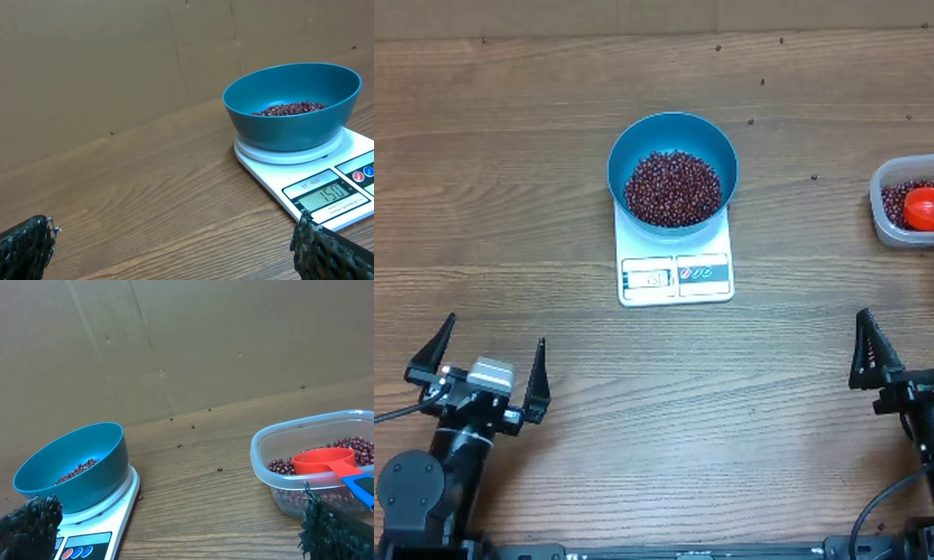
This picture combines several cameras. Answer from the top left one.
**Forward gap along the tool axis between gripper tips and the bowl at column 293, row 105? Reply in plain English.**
Measured along the approach axis, the fingertips are short of the bowl at column 293, row 105 by 30.3 centimeters.

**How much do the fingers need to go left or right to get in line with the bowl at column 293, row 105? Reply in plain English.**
The sideways correction needed to align the end effector with the bowl at column 293, row 105 is 18.1 centimeters right.

